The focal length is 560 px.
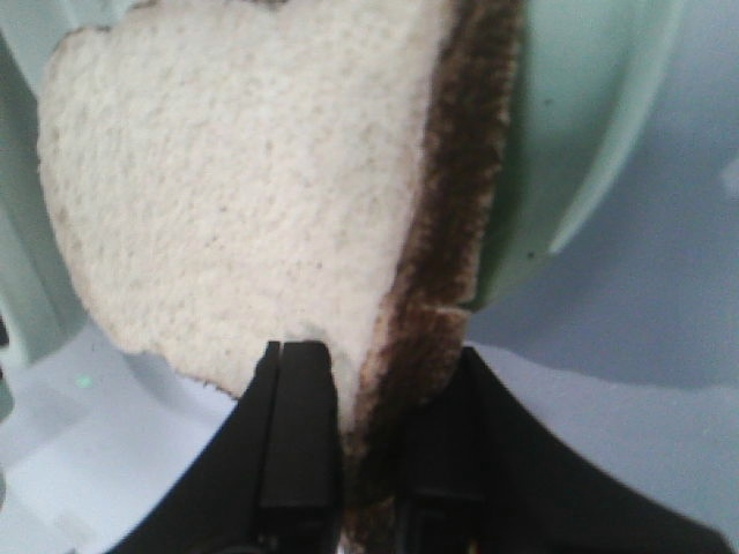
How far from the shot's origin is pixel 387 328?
86 millimetres

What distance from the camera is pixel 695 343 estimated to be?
11.1 cm

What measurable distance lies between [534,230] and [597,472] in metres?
0.055

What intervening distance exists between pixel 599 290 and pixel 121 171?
0.377ft

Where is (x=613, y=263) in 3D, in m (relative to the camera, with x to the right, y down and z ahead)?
(0.049, 0.002, 0.114)

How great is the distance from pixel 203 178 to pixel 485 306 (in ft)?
0.233

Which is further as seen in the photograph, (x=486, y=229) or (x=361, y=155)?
(x=486, y=229)

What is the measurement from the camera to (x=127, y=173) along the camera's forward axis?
0.140m

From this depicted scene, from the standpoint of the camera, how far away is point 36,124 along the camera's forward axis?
18.3 cm

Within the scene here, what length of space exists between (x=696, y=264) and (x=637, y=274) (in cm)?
1.0

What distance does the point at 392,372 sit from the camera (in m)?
0.088

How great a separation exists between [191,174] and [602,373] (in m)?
0.102

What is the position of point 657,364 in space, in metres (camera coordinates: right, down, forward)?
(0.059, 0.023, 0.118)

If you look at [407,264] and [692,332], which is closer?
[407,264]

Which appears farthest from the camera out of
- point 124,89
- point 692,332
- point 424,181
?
point 124,89

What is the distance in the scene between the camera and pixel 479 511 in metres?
0.079

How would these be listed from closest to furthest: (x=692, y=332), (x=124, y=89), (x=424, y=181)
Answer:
(x=424, y=181) → (x=692, y=332) → (x=124, y=89)

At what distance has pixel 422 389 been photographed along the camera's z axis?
91 millimetres

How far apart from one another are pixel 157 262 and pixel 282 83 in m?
0.064

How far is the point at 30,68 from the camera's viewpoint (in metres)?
0.176

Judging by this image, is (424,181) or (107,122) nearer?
(424,181)

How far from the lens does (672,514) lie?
0.068m

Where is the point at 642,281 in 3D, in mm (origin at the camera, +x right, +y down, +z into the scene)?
(53, 6, 112)
